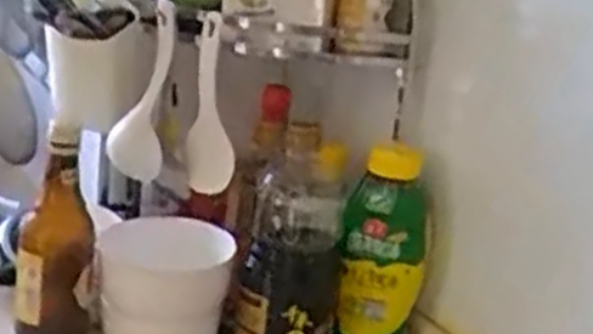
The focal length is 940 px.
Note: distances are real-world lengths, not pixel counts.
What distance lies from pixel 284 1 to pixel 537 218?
18.75 inches

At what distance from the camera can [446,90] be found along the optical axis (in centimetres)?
127.7

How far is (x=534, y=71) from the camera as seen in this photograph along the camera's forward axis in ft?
3.546

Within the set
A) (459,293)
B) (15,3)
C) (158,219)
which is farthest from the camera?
(459,293)

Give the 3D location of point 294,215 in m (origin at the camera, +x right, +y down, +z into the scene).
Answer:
(-0.002, 0.048, 0.939)

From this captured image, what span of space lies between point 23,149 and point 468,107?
2.006 feet

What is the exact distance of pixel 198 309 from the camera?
38.03 inches

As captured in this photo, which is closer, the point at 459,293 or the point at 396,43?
the point at 396,43

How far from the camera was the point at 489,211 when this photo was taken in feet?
4.364

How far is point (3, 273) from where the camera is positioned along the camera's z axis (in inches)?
43.87

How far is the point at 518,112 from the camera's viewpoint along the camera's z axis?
1146 mm

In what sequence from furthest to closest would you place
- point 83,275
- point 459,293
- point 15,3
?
point 459,293
point 15,3
point 83,275

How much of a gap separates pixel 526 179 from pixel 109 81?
54.9 cm

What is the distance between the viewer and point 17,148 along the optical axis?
132.4 cm

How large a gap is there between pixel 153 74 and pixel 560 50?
0.441 metres

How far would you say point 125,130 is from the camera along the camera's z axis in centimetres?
97.7

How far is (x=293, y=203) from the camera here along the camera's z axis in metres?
0.933

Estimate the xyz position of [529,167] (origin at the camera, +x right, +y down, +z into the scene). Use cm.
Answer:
(30.2, 0.0, 119.9)

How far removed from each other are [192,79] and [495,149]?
45.0 centimetres

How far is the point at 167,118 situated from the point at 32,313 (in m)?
0.268

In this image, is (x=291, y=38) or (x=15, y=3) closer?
(x=291, y=38)

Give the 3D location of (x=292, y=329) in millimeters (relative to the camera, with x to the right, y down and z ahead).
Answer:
(-4, 162, 938)

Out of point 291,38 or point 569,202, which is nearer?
point 291,38
